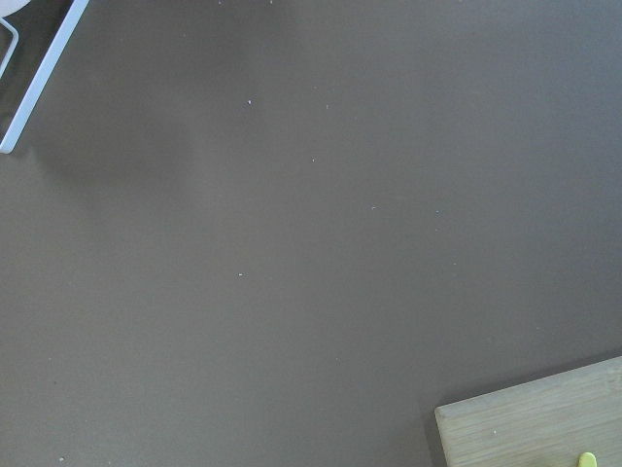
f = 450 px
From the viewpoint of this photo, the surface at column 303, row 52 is 34.8 cm away.
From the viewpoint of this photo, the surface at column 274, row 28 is 34.6 cm away.
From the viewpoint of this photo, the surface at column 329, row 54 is 34.9 cm away.
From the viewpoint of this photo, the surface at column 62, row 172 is 34.3 cm away.
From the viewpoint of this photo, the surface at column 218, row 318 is 35.3 cm away.
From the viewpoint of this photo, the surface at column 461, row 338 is 36.3 cm away.
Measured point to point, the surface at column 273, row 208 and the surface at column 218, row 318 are 9.6 cm apart.
